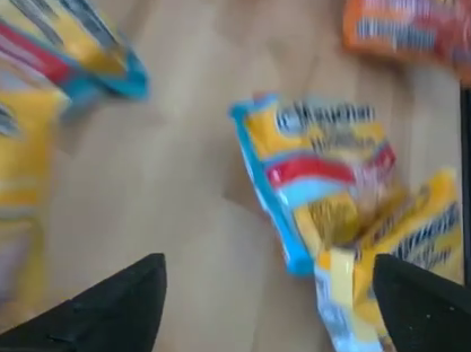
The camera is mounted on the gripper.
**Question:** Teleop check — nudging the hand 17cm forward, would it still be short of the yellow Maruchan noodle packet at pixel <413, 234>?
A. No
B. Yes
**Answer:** A

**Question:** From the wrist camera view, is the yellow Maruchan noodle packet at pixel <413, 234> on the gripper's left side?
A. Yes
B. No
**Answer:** B

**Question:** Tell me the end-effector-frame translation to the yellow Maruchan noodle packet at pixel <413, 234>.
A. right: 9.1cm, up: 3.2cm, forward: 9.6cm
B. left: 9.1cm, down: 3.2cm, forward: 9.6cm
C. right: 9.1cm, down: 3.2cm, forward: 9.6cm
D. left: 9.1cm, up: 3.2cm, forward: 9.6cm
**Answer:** C

